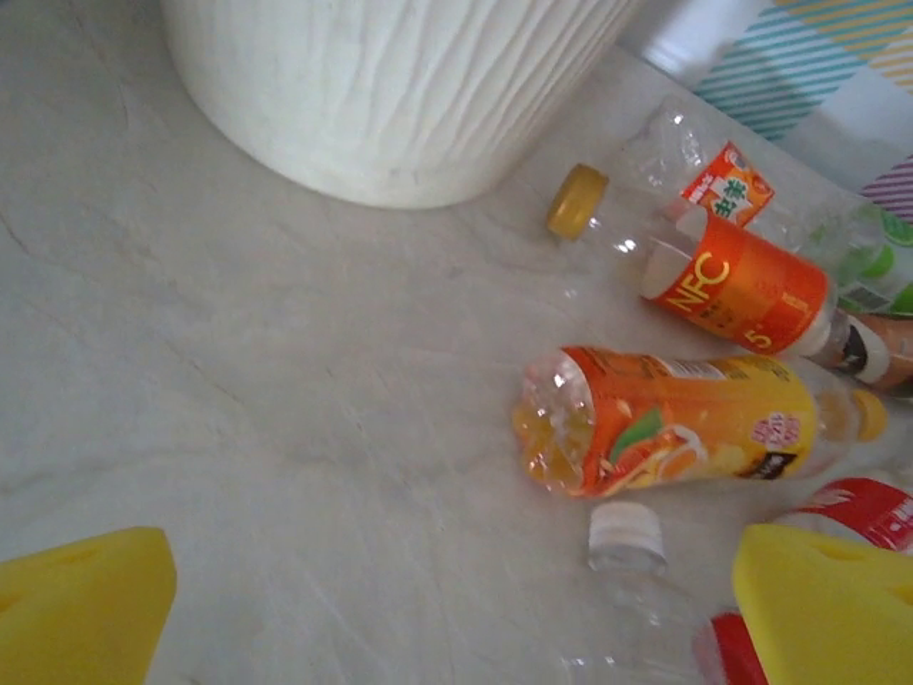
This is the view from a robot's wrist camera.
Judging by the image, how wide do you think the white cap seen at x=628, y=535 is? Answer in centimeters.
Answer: Close to 3.1 centimeters.
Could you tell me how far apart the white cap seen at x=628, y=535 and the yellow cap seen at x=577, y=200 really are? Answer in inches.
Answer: 6.6 inches or so.
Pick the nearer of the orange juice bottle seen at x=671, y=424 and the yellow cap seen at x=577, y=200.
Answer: The orange juice bottle is closer to the camera.
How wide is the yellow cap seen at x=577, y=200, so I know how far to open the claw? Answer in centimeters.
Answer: Looks like 2.1 centimeters.
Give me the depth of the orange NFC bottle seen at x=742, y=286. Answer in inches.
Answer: Depth: 11.5 inches.
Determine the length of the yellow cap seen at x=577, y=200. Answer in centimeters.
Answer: About 4.0 centimeters.
